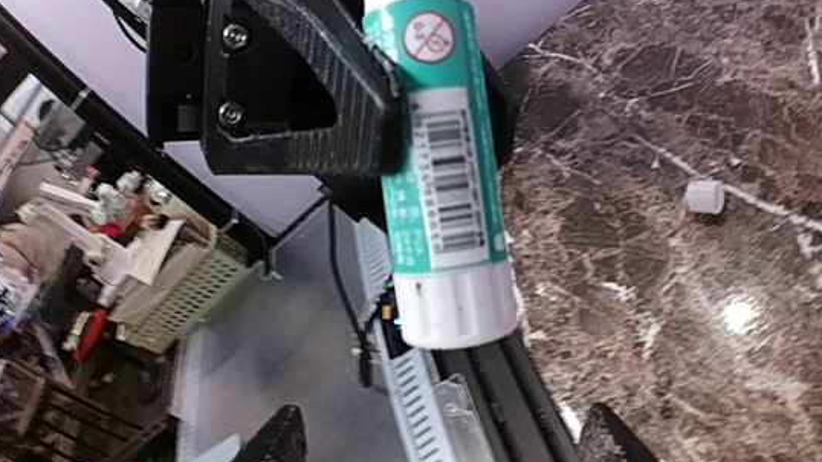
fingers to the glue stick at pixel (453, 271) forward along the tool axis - 0.5 inches
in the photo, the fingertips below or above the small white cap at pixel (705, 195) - below
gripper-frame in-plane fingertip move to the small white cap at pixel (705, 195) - right by 7.4 inches / down by 3.2 inches
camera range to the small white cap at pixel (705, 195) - 13.6 inches
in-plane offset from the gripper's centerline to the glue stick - right by 0.1 inches / up by 1.2 inches
